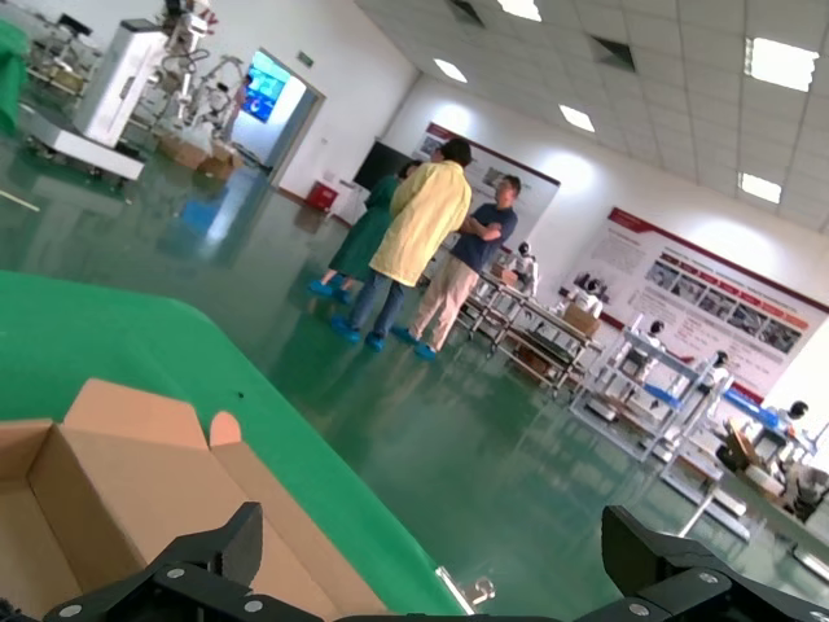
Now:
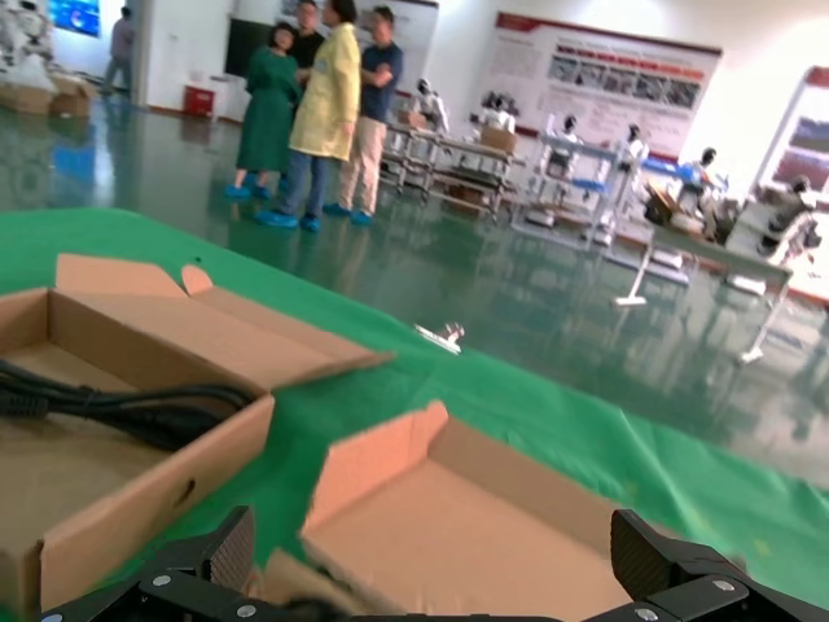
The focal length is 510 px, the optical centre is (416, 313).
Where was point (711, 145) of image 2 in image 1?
[804, 400]
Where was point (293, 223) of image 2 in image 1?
[355, 338]
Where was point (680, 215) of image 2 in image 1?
[758, 468]
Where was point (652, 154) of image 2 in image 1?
[735, 386]
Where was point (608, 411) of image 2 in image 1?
out of view
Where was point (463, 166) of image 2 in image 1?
[538, 333]
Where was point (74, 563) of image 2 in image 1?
out of view
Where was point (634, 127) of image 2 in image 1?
[722, 354]
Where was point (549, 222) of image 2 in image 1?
[610, 416]
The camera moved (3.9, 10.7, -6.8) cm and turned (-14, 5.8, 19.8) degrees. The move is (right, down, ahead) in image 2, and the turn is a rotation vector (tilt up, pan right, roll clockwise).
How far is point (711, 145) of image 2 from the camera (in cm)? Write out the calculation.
Same point in image 1: (804, 400)
Lens distortion: small
Corrected for the turn = (804, 400) rotated by (14, -5.8, -19.8) degrees = (720, 154)
Shift in x = 720 - 711 = 9 px, too small to triangulate
Depth ≈ 453.7 cm
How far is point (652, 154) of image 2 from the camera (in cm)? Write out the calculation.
Same point in image 1: (735, 386)
Lens distortion: small
Corrected for the turn = (735, 386) rotated by (14, -5.8, -19.8) degrees = (658, 163)
Shift in y = 163 - 154 = 9 px, too small to triangulate
Depth ≈ 475.9 cm
